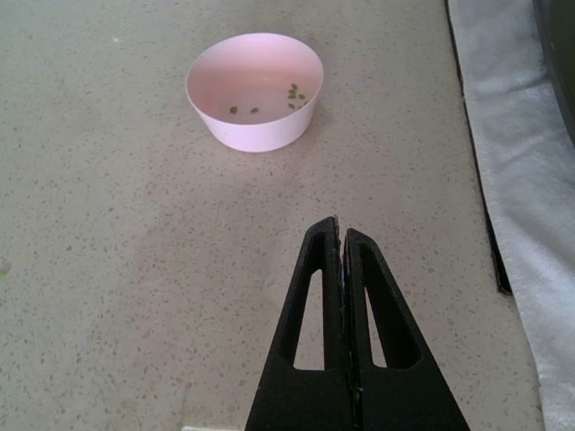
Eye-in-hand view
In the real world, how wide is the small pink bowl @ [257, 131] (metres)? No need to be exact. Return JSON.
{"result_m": 0.12}
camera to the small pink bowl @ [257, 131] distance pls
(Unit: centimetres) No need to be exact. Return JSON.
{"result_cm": 38}
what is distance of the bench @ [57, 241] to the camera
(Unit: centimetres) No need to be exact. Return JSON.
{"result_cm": 38}
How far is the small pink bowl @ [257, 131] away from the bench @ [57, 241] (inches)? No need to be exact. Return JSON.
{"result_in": 8}
